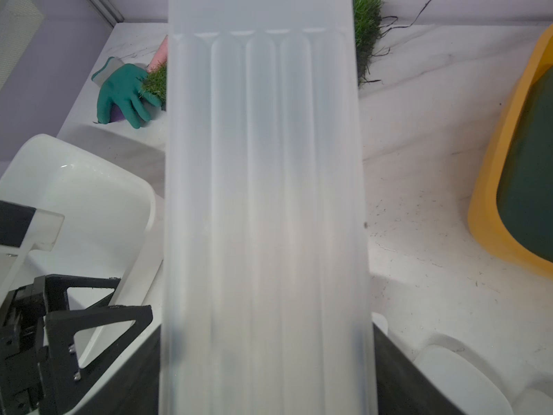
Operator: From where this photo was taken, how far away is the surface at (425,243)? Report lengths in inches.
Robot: Around 10.9 in.
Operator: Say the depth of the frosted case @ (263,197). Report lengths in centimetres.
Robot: Around 8.2 cm.
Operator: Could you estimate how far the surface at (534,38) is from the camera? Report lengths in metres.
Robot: Around 0.306 m.
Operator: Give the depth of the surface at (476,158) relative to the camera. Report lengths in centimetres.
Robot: Around 28.7 cm.
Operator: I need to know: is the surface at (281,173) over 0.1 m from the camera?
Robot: No.
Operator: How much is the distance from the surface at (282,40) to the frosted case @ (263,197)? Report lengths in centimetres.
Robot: Around 5.6 cm.
